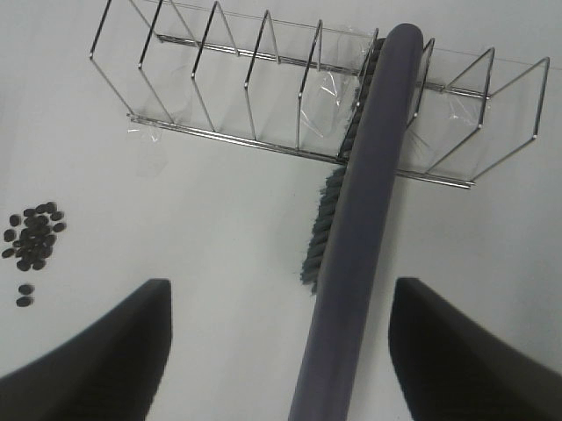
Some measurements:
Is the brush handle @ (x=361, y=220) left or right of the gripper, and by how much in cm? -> right: 5.0
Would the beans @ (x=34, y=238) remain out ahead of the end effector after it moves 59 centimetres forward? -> no
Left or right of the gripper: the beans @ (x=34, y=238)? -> left
